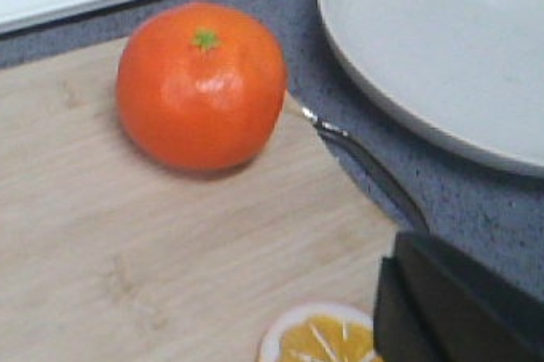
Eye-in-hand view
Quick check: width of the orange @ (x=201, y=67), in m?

0.069 m

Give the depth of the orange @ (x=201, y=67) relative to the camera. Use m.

0.305 m

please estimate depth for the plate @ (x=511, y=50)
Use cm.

44.8 cm

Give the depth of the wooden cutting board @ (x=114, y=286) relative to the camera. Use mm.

291 mm

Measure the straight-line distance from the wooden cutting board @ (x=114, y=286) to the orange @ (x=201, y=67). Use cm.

8.9 cm

